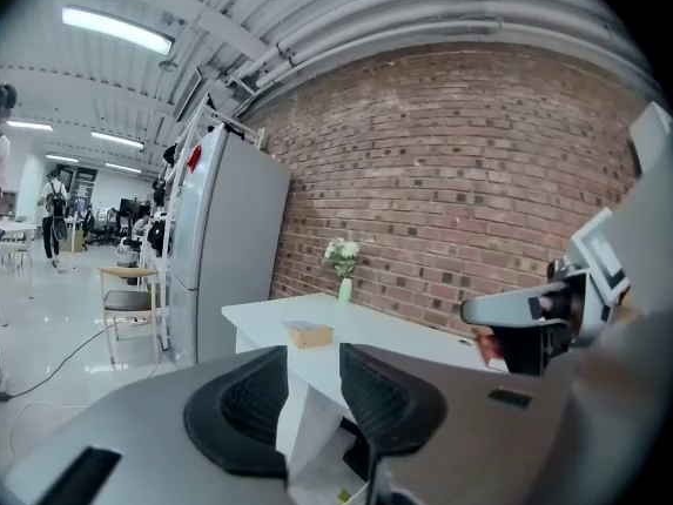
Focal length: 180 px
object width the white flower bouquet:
6.0 in
